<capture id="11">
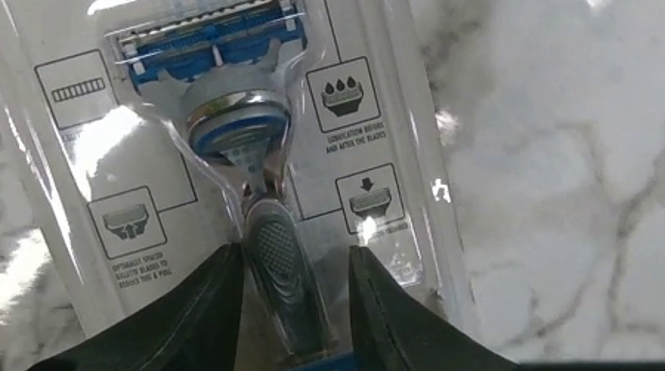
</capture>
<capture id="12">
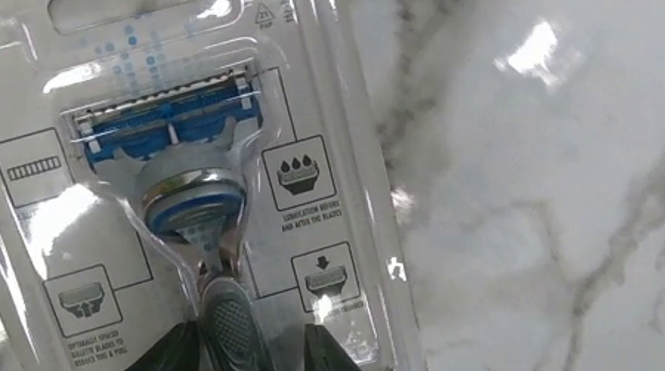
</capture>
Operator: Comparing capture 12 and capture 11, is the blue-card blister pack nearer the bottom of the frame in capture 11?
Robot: no
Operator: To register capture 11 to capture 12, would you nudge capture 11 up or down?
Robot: down
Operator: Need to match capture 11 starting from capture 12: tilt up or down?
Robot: down
